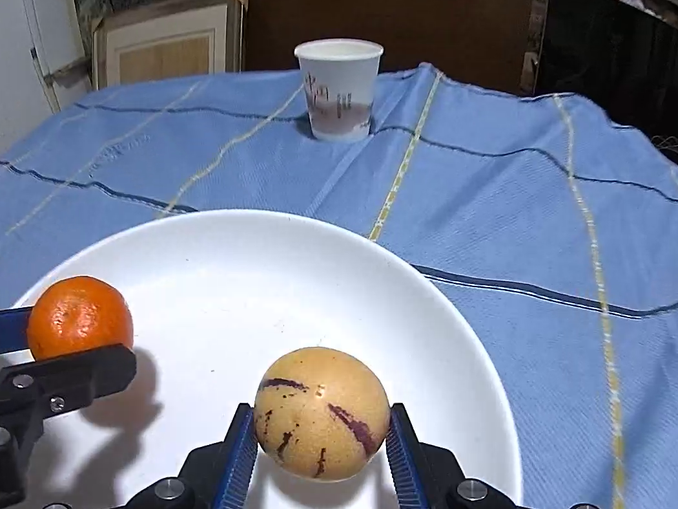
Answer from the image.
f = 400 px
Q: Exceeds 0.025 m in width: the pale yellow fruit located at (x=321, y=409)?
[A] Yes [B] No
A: [A] Yes
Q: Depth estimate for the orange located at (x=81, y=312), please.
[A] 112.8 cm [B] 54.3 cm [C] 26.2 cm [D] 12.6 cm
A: [D] 12.6 cm
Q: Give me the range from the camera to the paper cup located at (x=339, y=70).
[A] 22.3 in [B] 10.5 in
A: [B] 10.5 in
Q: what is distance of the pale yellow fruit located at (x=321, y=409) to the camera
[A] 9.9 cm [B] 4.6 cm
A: [A] 9.9 cm
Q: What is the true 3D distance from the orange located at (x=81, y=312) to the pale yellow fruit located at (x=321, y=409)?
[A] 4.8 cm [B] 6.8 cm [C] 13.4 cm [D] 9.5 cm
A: [D] 9.5 cm
